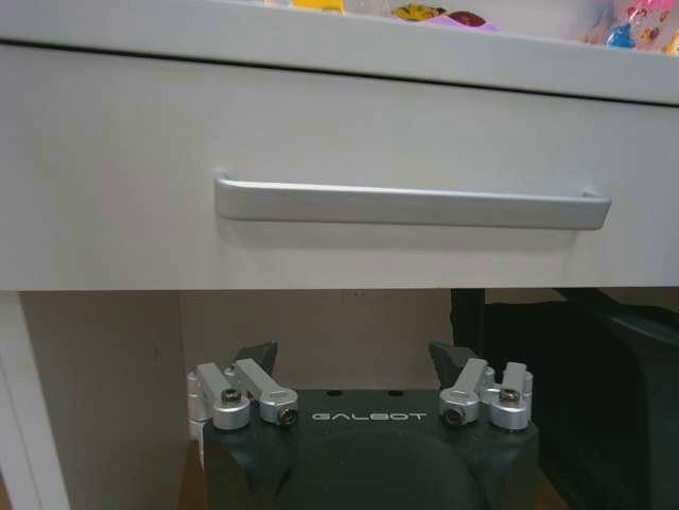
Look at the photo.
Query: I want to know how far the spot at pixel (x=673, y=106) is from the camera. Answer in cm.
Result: 24.2
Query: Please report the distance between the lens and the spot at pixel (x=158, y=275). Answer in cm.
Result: 23.0
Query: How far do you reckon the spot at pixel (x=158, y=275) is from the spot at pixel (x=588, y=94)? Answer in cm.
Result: 26.1
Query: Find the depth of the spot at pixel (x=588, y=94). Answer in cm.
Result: 23.0
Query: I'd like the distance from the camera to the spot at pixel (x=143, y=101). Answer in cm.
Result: 19.9
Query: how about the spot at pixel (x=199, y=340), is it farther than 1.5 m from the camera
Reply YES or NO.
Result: NO
